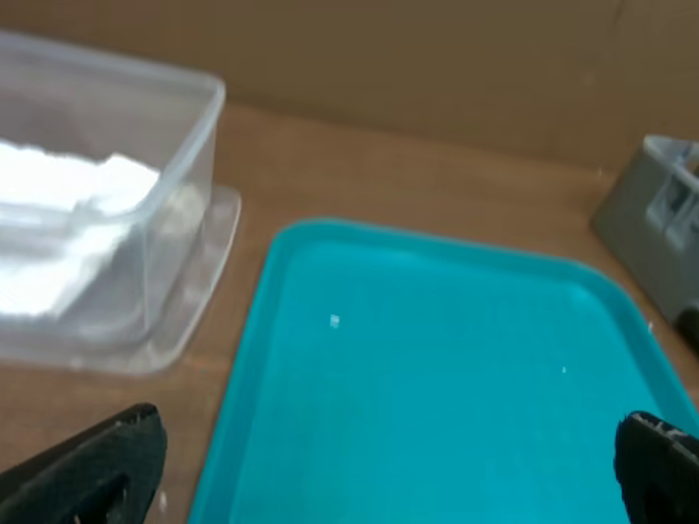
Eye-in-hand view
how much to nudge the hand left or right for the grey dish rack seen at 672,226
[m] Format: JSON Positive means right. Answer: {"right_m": 0.255}
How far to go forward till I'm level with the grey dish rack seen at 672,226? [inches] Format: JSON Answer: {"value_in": 13.1}
